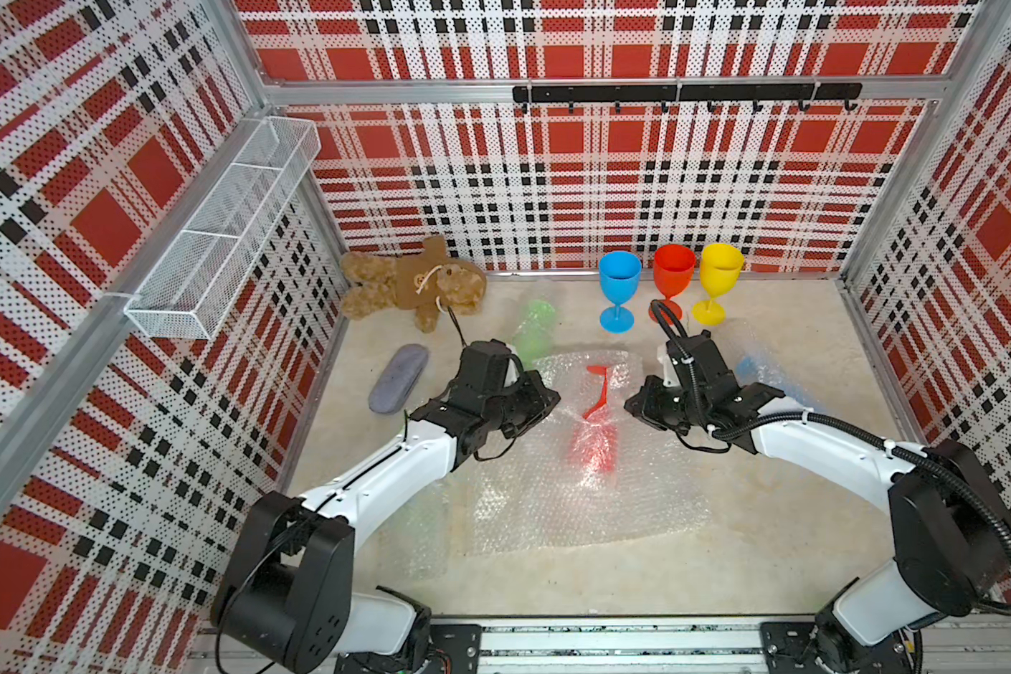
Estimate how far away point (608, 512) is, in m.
0.867
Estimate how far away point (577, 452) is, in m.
0.827
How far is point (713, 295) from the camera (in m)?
1.122
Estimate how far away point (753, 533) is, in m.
0.863
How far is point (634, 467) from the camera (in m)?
0.911
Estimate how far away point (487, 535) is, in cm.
83.1
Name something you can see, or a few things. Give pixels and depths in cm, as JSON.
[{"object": "wrapped yellow glass", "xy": [718, 279], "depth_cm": 105.3}, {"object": "blue wine glass", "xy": [616, 319], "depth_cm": 114.6}, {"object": "wrapped pale green glass", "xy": [422, 528], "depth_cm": 78.7}]
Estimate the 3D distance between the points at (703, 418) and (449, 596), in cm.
49.0
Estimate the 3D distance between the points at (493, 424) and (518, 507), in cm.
20.9
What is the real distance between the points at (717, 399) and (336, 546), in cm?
46.7
